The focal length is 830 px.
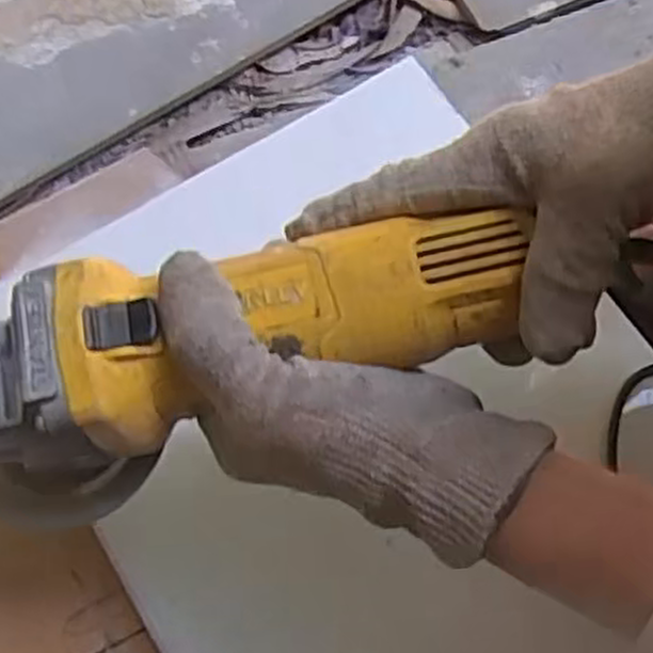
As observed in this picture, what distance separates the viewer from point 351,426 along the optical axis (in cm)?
28.6

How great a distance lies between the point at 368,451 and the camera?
28.6 centimetres

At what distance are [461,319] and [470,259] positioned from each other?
22mm

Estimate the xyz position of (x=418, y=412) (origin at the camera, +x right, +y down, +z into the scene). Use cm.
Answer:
(3.4, 3.1, 29.7)

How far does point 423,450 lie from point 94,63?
0.493 metres

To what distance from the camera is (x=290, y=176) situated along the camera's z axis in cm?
59.2

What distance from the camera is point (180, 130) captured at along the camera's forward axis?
0.655 meters

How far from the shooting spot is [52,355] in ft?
0.983

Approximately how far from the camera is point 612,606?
265 mm

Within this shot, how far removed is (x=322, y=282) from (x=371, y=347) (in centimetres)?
2.9

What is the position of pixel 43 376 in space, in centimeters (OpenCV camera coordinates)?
(-9.7, 1.8, 29.8)

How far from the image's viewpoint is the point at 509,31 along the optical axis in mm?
653

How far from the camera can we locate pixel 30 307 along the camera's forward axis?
12.08 inches

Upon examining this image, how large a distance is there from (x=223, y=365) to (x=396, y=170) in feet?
0.330

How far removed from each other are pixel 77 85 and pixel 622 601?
554 mm

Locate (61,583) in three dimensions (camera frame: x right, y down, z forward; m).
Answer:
(-0.155, 0.152, 0.502)

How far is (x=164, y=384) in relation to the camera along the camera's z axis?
31.2 cm
